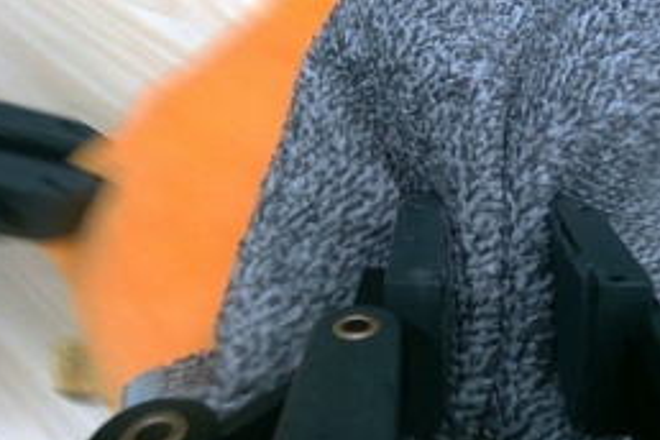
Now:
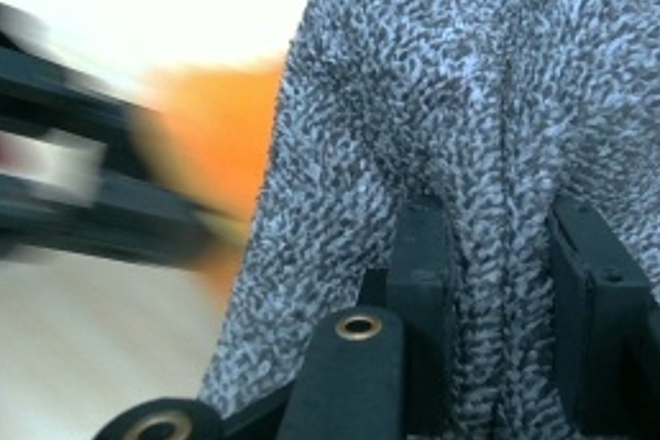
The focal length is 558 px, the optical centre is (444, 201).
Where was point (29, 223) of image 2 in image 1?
moved
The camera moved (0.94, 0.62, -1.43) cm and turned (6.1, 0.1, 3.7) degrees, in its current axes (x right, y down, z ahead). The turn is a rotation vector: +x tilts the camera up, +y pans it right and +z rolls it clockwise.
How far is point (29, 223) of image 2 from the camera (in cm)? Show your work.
Match in image 1: it moved, so can't triangulate
Depth ≈ 11.7 cm
